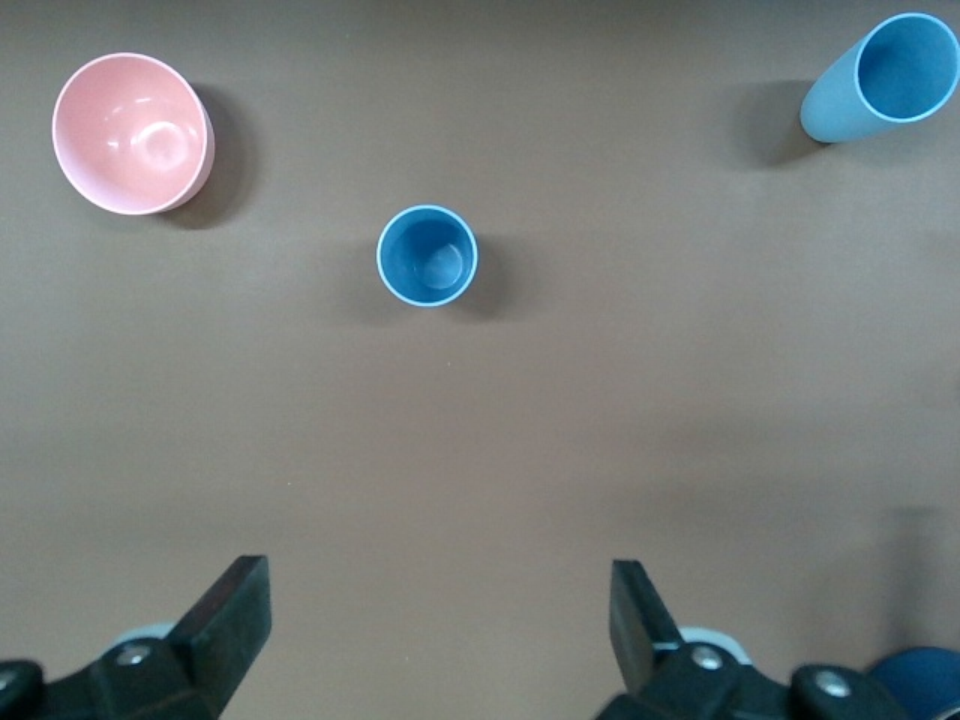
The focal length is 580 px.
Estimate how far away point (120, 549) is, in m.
0.597
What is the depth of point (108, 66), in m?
0.498
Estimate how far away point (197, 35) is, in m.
0.540
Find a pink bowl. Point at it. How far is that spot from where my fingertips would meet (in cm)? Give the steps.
Where the fingertips would meet: at (445, 573), depth ≈ 16.4 cm
Pink bowl: at (131, 126), depth ≈ 53.5 cm
Ahead = object depth - fingertip depth = 53.5 - 16.4 = 37.1 cm
Right of the fingertips ≈ -31.7 cm
Down from the fingertips ≈ -27.9 cm
Distance = sqrt(ahead^2 + right^2 + down^2) = sqrt(37.1^2 + (-31.7)^2 + (-27.9)^2) = 56.2 cm
